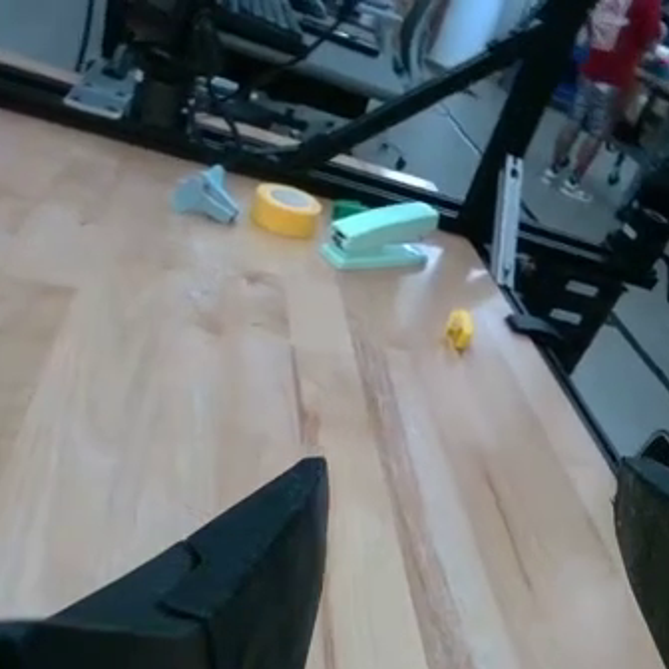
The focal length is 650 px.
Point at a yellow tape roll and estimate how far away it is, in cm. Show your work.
Pixel: (285, 208)
Endpoints: (255, 202), (317, 219)
Span in the image = √((317 − 255)² + (219 − 202)²) = 64 px
Real span ≈ 5.7 cm
Depth = focal length × real span / span in the image = 650 × 5.7 / 64 = 57.9 cm
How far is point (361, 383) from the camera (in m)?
0.44
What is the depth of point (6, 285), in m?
0.39
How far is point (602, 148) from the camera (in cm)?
516.0
